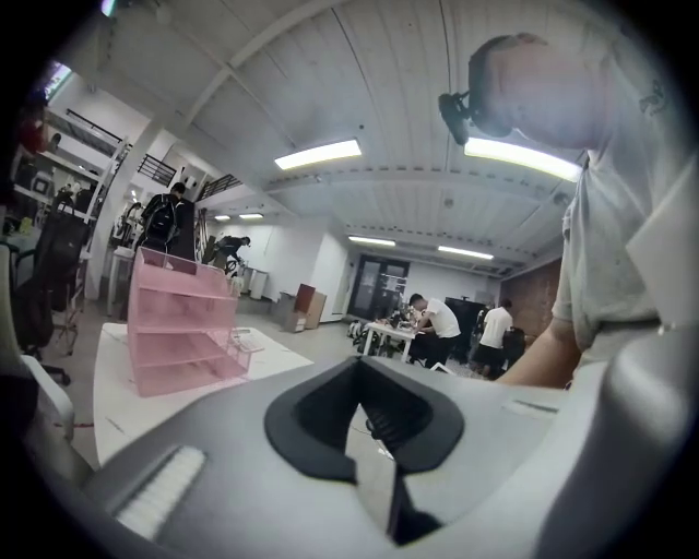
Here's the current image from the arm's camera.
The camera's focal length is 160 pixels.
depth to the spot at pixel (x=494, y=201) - 192.1 cm
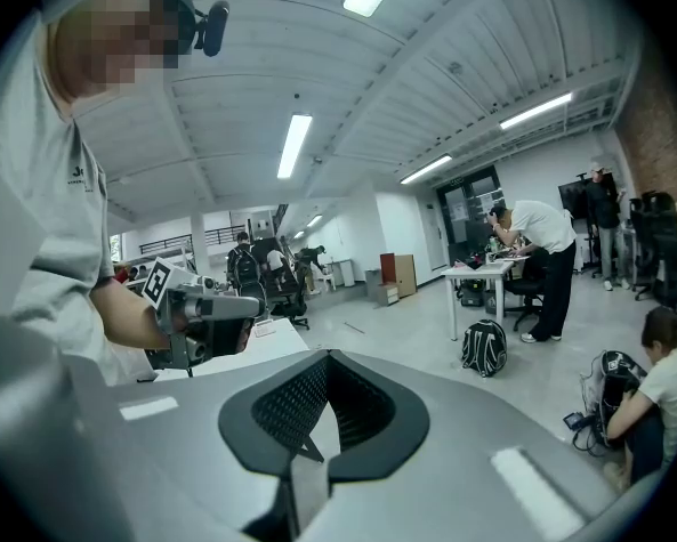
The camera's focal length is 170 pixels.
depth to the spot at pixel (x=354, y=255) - 467.7 cm
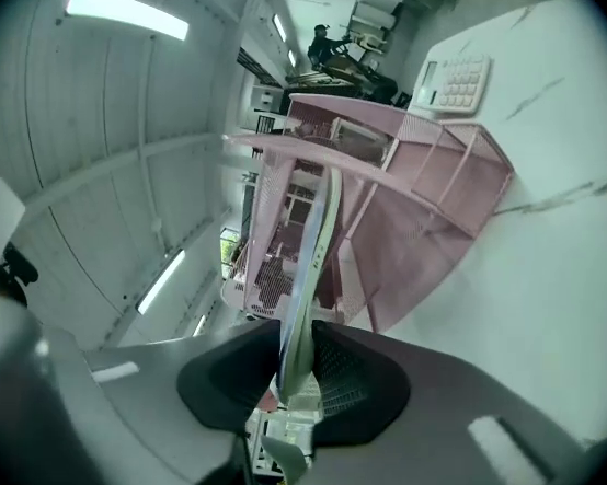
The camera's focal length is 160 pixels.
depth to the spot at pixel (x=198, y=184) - 303.5 cm
